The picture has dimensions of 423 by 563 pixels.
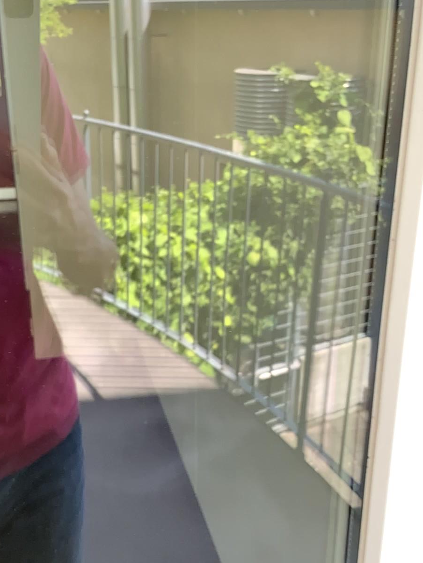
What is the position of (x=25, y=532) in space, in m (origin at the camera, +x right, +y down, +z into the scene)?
(-0.28, 0.38, 1.12)

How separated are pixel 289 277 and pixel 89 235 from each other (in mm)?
582

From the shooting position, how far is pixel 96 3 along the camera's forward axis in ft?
10.5

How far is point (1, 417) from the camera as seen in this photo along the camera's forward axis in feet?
3.32

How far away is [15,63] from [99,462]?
229cm

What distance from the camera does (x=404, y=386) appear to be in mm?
403

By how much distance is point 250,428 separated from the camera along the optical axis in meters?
1.77

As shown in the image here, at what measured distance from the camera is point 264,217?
157 centimetres

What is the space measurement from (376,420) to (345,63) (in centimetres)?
78

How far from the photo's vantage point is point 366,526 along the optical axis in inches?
17.7

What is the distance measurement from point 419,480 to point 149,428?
2592 mm

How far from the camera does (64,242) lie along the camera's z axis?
90 cm

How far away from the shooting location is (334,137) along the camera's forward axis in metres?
1.09

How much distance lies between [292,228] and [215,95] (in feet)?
1.73

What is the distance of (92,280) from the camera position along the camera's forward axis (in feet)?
3.28

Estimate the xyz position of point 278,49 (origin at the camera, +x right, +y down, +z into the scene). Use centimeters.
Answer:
(12, -43, 141)

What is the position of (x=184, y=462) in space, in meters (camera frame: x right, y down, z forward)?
(-0.09, 0.58, 2.38)
